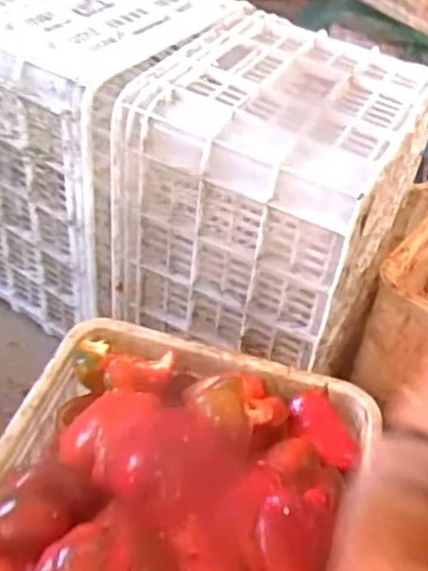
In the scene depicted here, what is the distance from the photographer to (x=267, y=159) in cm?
65.9

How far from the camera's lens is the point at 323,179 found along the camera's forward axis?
0.65m

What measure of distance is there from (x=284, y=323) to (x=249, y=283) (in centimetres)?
6.7

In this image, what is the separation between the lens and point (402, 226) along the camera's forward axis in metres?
1.08

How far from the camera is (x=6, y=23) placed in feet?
2.66

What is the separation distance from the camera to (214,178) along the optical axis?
26.85 inches

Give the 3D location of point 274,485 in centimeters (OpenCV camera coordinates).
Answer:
(5.4, 17.8, 60.1)

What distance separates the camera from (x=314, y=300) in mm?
732

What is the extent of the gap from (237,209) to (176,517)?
314 millimetres

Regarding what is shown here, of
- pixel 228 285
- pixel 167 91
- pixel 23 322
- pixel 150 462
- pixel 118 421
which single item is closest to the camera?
pixel 150 462

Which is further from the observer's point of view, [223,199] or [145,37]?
[145,37]

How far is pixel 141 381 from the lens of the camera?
697mm

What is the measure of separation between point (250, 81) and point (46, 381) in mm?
407

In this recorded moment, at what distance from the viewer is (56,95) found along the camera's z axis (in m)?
0.76

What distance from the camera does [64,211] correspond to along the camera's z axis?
2.814 ft

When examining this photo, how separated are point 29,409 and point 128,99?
339mm

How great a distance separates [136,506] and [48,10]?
24.80 inches

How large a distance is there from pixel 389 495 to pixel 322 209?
0.42 metres

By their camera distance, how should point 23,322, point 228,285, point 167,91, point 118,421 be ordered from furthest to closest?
point 23,322, point 228,285, point 167,91, point 118,421

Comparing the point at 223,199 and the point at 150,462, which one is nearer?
the point at 150,462

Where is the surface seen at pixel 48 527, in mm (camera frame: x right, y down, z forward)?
(-139, 203, 569)

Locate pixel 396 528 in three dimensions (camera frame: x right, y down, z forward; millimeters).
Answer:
(71, 95, 264)
